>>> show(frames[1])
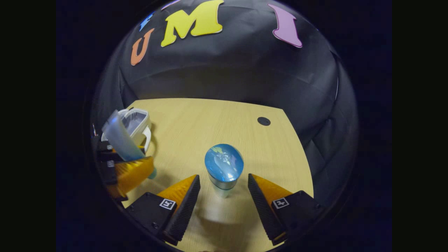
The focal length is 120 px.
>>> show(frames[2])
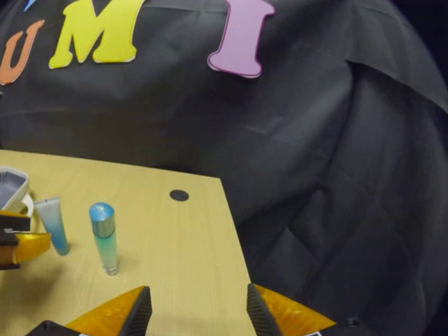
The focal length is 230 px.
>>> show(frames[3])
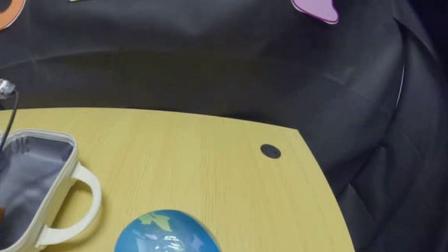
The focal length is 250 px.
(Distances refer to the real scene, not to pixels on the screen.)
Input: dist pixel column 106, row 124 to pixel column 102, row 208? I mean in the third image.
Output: The Euclidean distance from pixel column 106, row 124 to pixel column 102, row 208 measures 12.6 inches.
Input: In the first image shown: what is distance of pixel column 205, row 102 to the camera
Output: The picture puts pixel column 205, row 102 at a depth of 21.4 inches.
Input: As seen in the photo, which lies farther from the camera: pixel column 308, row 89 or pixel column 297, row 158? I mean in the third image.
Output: From the camera's viewpoint, the farther of pixel column 308, row 89 and pixel column 297, row 158 is pixel column 308, row 89.
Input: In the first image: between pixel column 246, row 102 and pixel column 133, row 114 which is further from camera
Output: Comparing pixel column 133, row 114 and pixel column 246, row 102, the more distant object is pixel column 246, row 102.
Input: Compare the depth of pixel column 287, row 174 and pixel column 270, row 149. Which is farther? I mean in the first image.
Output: Of pixel column 287, row 174 and pixel column 270, row 149, the one with the larger depth is pixel column 270, row 149.
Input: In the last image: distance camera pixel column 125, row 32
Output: Looking through the camera, pixel column 125, row 32 is about 24.3 inches away.
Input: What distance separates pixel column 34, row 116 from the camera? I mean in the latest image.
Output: Pixel column 34, row 116 lies at roughly 24.5 inches from the camera.
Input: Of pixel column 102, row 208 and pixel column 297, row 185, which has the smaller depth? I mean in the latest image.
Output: Of pixel column 102, row 208 and pixel column 297, row 185, nearest the camera position is pixel column 102, row 208.
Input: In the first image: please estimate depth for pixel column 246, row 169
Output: Looking through the camera, pixel column 246, row 169 is about 11.0 inches away.
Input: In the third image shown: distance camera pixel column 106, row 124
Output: In camera coordinates, pixel column 106, row 124 has a depth of 24.4 inches.
